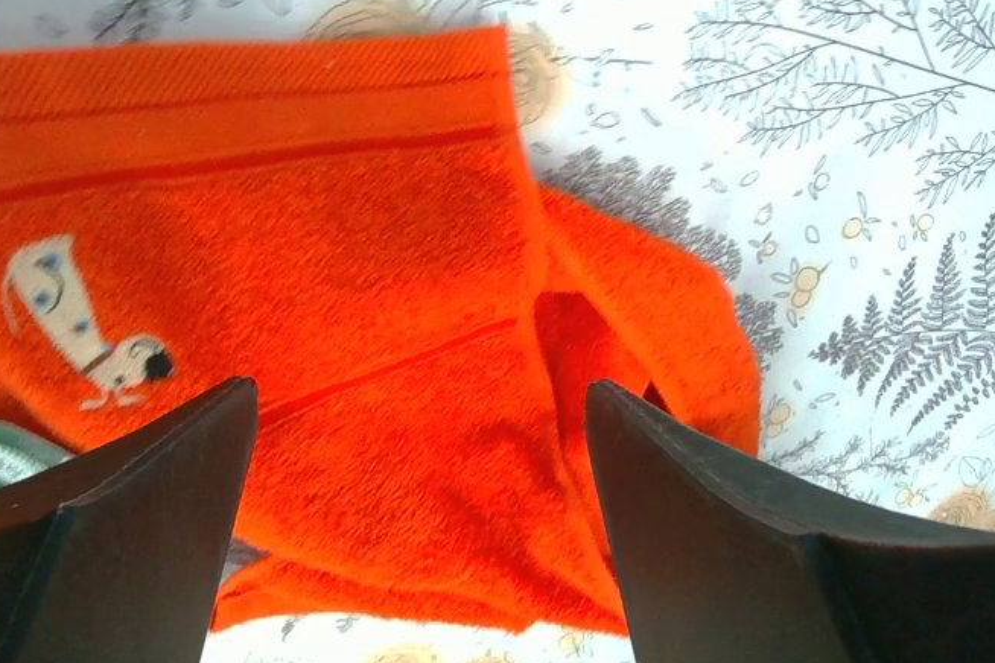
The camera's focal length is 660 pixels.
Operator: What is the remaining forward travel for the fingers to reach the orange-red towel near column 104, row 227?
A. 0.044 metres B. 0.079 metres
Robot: A
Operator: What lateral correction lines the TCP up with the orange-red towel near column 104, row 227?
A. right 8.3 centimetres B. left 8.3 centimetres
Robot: B
